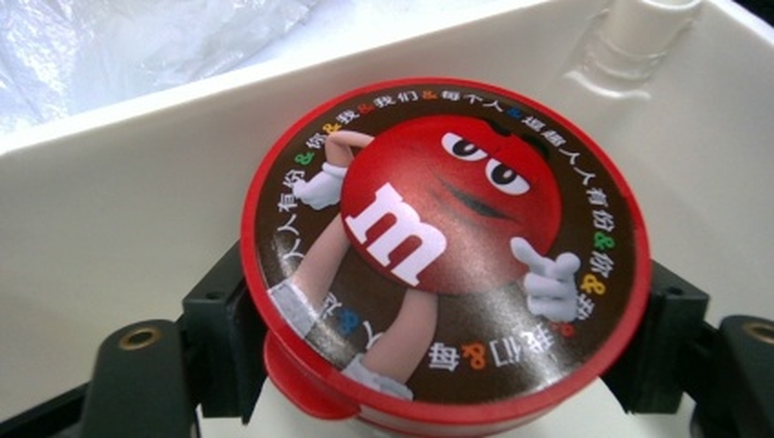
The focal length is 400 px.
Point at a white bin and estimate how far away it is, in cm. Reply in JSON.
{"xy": [137, 199], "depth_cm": 8.2}
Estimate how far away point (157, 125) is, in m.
0.07
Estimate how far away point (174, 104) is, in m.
0.07
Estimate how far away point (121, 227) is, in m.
0.09
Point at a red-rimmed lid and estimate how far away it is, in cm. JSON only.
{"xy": [448, 254], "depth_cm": 5.0}
